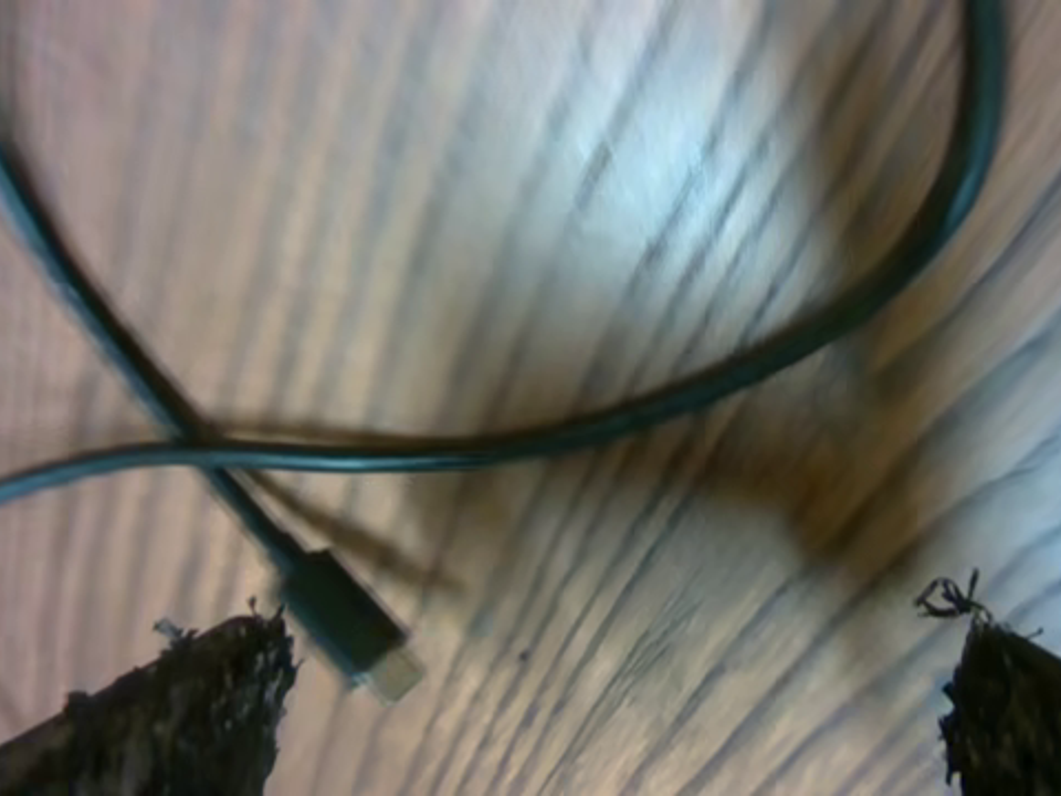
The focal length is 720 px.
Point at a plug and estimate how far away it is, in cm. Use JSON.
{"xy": [361, 640], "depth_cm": 12.2}
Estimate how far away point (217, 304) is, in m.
0.12
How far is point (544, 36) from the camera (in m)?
0.09
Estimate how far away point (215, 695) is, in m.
0.08
